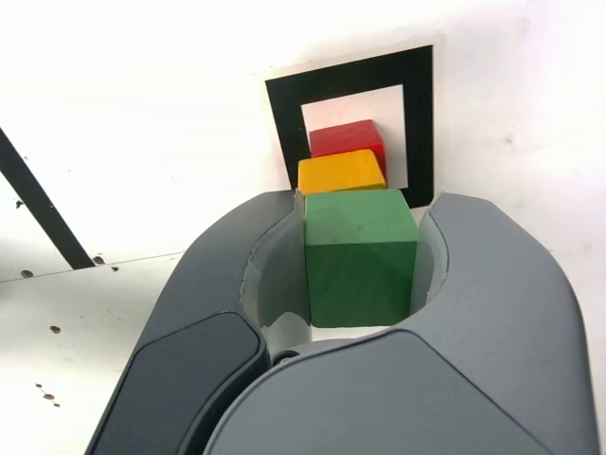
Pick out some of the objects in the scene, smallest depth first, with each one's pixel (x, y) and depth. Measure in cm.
1. yellow block: [356, 170], 18.3 cm
2. red block: [360, 135], 21.4 cm

